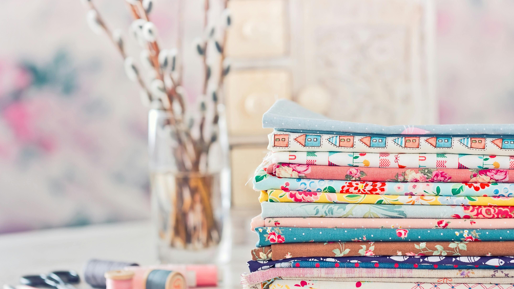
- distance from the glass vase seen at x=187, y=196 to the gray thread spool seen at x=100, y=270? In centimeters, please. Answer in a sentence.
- A string stretched from the glass vase seen at x=187, y=196 to the gray thread spool seen at x=100, y=270 would measure 10.8 centimeters.
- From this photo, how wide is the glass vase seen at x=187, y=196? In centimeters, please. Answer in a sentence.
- The true width of the glass vase seen at x=187, y=196 is 7.1 centimeters.
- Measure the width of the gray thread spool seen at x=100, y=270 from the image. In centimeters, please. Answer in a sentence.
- Side to side, the width of the gray thread spool seen at x=100, y=270 is about 2.4 centimeters.
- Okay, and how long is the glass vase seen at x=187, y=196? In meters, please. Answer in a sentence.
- The true length of the glass vase seen at x=187, y=196, not its pixel size, is 0.139 meters.
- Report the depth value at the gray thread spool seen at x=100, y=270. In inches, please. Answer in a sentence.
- The estimated depth of the gray thread spool seen at x=100, y=270 from the camera is 29.2 inches.
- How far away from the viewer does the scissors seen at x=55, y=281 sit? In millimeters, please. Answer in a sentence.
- The scissors seen at x=55, y=281 has a depth from the camera of 751 millimeters.
